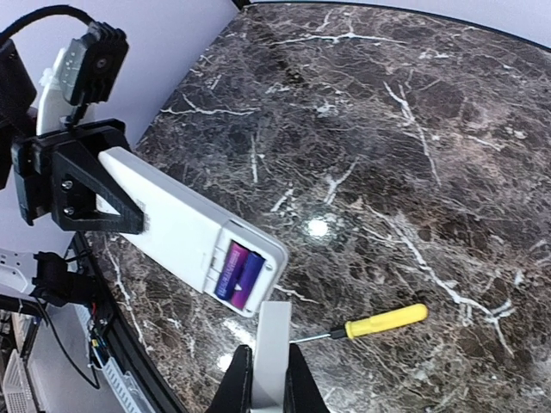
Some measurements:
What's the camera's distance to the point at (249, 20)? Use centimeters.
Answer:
Approx. 58.8 cm.
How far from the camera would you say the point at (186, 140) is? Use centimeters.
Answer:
Approx. 52.8 cm.
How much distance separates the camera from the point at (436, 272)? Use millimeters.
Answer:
Approx. 260 mm.
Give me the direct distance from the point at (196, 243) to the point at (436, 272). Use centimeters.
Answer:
Approx. 23.7 cm.
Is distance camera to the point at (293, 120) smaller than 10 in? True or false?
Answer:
False.
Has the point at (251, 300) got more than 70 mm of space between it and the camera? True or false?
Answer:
True.
